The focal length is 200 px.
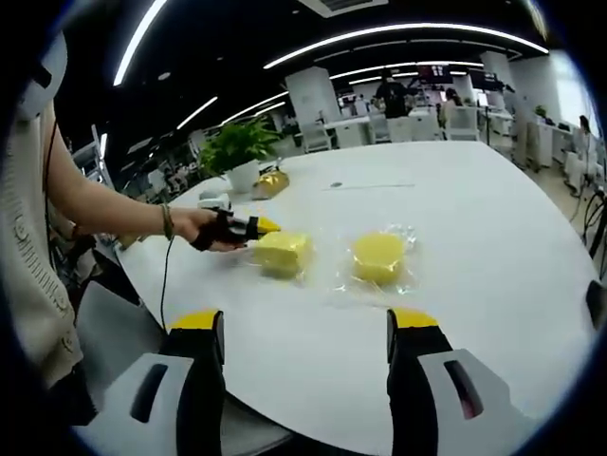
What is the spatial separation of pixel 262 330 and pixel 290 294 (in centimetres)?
7.3

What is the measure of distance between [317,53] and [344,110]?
181.9 centimetres

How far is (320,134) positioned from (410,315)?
3.571 m

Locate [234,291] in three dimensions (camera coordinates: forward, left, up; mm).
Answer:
(344, 131, -122)

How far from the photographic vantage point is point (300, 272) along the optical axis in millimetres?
341

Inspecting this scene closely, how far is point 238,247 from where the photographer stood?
0.400m

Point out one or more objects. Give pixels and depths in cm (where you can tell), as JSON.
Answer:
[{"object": "white round table", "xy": [493, 247]}, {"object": "round yellow silicone puck", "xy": [378, 256], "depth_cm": 26.5}, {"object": "squarish yellow silicone block", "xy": [281, 253], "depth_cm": 32.8}]

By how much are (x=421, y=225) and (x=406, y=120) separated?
2.762 metres

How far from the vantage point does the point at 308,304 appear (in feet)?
0.905

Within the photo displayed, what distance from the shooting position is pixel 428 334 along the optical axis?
0.070 m

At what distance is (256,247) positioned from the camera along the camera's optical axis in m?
0.353

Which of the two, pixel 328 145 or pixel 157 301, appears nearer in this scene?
pixel 157 301

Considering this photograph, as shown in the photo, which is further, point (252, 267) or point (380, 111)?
point (380, 111)

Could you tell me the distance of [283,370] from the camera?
19.3cm

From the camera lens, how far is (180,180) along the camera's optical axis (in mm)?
4203

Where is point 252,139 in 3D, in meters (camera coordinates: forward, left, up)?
(0.786, 0.224, 0.372)

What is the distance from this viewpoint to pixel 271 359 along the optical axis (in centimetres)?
21.0

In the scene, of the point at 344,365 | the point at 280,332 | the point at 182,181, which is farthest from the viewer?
the point at 182,181
